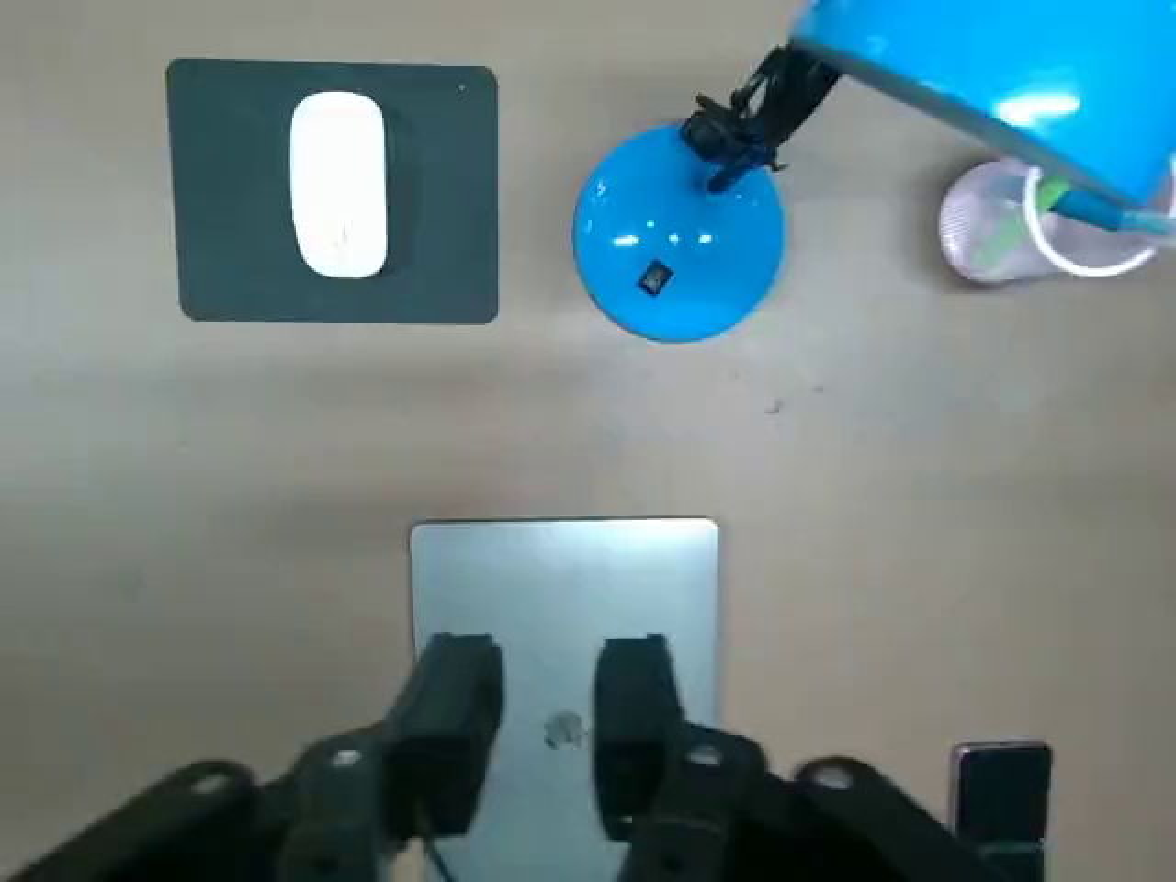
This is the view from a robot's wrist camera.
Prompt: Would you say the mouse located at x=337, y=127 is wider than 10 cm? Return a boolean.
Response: False

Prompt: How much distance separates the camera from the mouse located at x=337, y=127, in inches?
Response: Approx. 16.9 in

